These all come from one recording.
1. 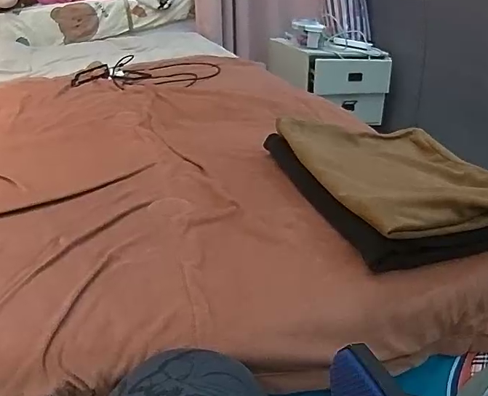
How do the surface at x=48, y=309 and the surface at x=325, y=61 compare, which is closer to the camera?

the surface at x=48, y=309

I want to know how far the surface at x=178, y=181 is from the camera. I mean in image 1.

56.5 centimetres

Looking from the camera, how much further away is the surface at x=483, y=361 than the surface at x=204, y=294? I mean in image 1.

11.8 centimetres

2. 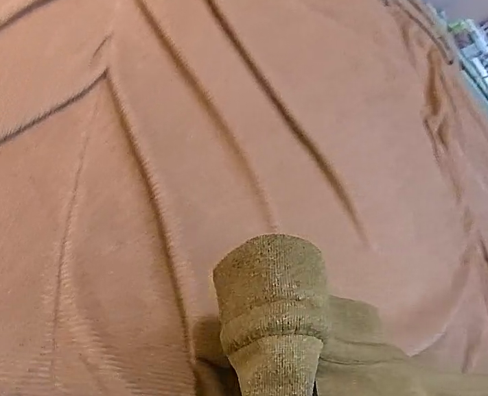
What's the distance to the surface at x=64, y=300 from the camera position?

12.1 centimetres

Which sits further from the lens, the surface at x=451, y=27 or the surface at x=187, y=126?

the surface at x=451, y=27

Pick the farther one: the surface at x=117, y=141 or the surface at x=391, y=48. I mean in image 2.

the surface at x=391, y=48

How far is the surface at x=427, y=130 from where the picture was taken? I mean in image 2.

41.6 centimetres

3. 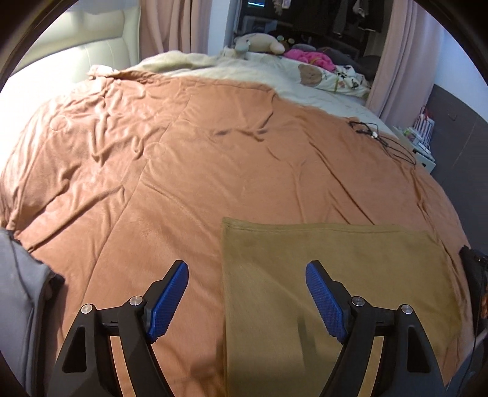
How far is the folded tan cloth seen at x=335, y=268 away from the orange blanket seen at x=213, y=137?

35.5 centimetres

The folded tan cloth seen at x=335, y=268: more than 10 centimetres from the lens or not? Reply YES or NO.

YES

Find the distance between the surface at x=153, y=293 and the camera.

7.5 centimetres

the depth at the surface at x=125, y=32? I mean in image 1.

153.4 centimetres

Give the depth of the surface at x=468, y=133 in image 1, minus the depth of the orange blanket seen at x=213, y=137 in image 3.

98.2 centimetres

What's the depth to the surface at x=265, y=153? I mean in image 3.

40.2 centimetres

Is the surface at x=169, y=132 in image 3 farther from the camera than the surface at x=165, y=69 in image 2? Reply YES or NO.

YES

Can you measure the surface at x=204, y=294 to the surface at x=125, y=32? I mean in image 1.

136.1 centimetres

